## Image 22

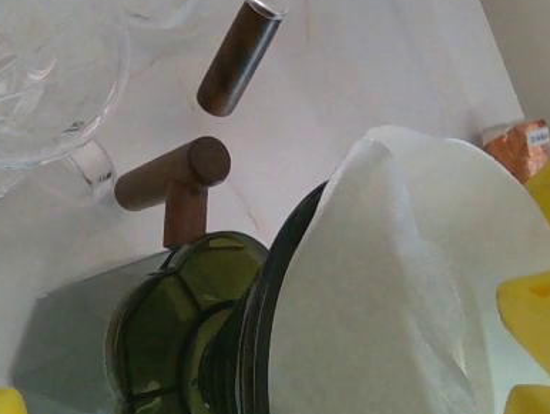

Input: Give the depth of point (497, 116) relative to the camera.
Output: 59.1 cm
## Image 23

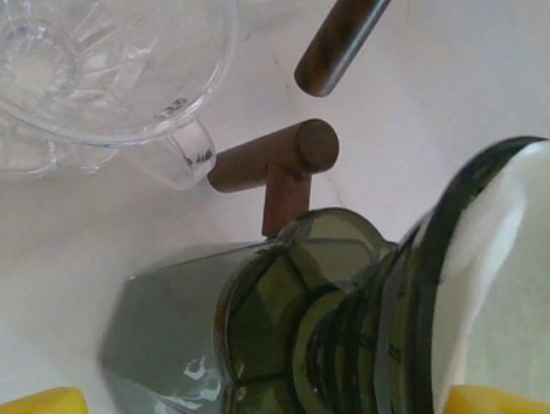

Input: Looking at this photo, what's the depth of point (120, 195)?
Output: 24.8 cm
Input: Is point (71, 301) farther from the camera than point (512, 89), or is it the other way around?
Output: Point (512, 89)
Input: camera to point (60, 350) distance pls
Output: 22.3 cm
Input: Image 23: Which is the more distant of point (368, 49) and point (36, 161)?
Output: Point (368, 49)
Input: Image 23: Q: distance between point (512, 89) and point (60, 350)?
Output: 38.7 cm
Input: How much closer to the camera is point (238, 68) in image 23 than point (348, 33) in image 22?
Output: 15.3 cm
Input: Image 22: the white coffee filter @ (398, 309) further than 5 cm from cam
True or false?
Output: True
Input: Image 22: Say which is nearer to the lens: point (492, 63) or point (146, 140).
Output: Point (146, 140)
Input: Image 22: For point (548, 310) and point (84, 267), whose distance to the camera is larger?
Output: Point (84, 267)
